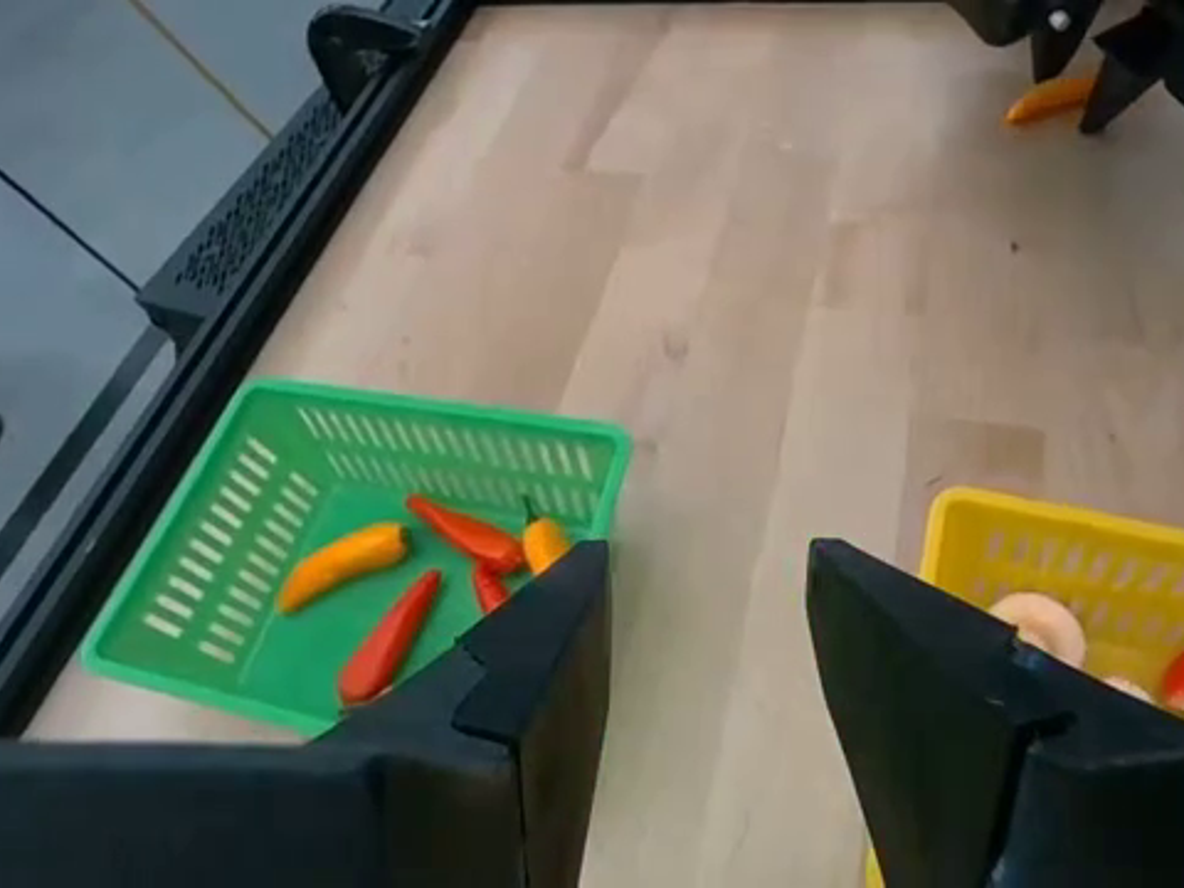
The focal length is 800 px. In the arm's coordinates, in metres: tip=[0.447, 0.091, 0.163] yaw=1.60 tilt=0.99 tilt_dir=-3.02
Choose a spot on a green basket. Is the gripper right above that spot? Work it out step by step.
Green basket: pixel (373, 548)
Spot straight below the gripper: (748, 834)
Offset right in the picture ~ -0.129 m
Offset up in the picture ~ 0.097 m
Picture right, in the arm's axes = (cos(yaw), sin(yaw)) = (cos(1.60), sin(1.60)) = (-0.029, 1.000)
Picture up, in the arm's axes = (-sin(yaw), cos(yaw)) = (-1.000, -0.029)
Move = offset right * picture right + offset up * picture up = -0.129 * (-0.029, 1.000) + 0.097 * (-1.000, -0.029) = (-0.093, -0.132) m
Target = tip + move = (0.447, 0.091) + (-0.093, -0.132) = (0.354, -0.041) m
Length of the move = sqrt((-0.093)**2 + (-0.132)**2) = 0.161 m
Lined up (within 0.02 m)? 0.161 >= 0.02, so no
